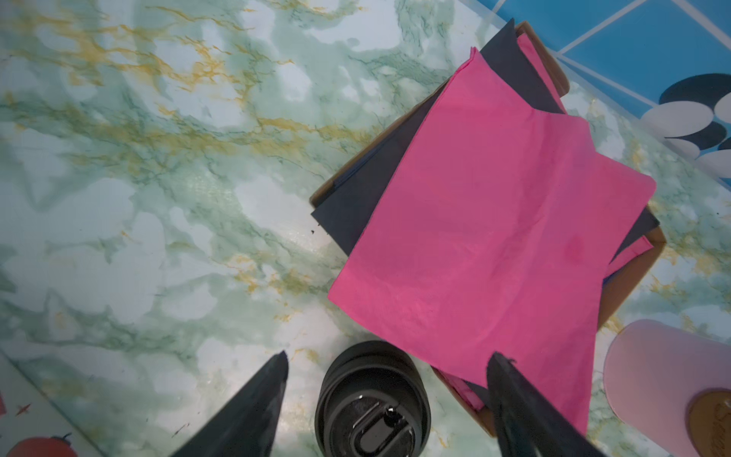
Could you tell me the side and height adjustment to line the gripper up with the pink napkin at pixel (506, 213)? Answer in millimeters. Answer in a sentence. The offset is 91 millimeters to the right and 7 millimeters up.
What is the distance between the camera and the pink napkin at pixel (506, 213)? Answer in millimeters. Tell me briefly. Approximately 189 millimeters.
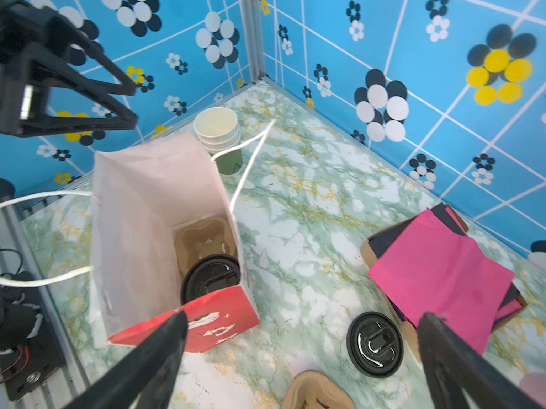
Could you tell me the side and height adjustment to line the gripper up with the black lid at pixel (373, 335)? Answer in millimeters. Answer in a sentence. The offset is 120 millimeters to the right and 287 millimeters down.
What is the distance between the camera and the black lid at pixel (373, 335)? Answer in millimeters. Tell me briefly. Approximately 388 millimeters.
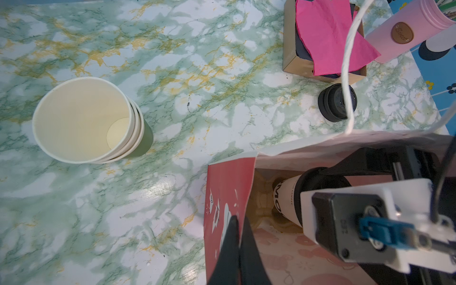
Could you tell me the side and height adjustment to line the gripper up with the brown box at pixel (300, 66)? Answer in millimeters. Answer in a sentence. The offset is 156 millimeters to the right and 46 millimeters up.
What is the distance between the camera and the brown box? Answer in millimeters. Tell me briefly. Approximately 389 millimeters.
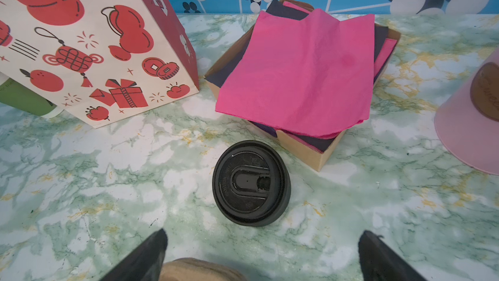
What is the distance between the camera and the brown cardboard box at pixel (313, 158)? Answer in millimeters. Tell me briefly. Approximately 235 millimeters.
